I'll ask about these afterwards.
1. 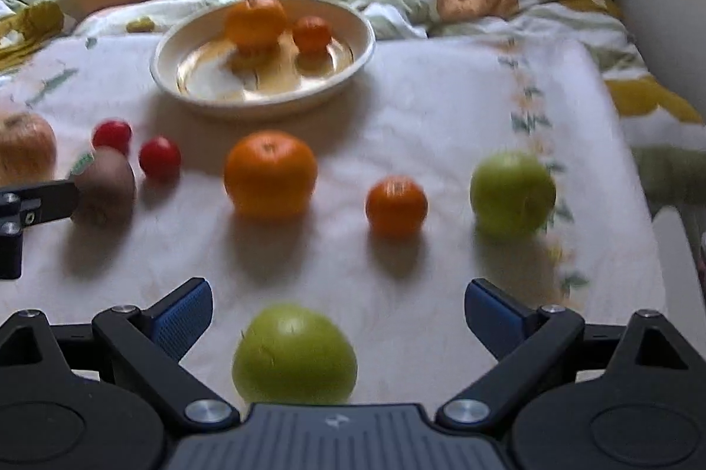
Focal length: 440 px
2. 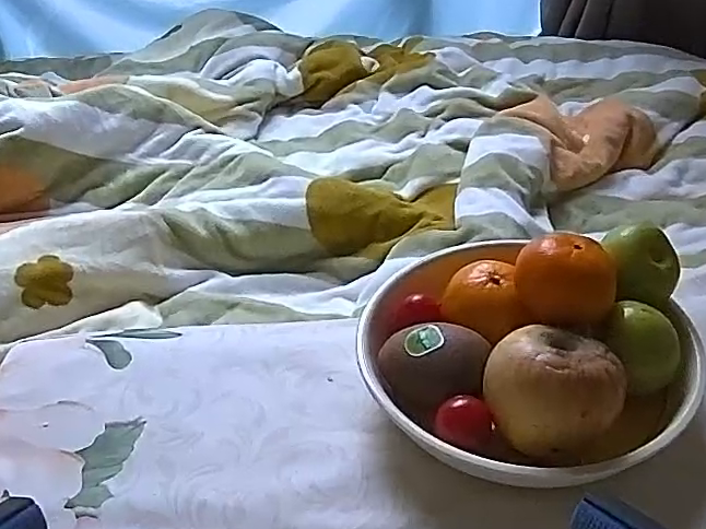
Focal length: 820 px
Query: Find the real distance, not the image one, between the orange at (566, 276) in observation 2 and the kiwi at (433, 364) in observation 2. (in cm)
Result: Around 8.3 centimeters.
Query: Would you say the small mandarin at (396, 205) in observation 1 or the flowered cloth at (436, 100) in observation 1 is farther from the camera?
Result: That's the flowered cloth.
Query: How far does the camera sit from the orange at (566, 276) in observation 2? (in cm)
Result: Roughly 40.7 centimeters from the viewpoint.
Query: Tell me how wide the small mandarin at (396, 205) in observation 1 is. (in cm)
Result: About 3.6 centimeters.
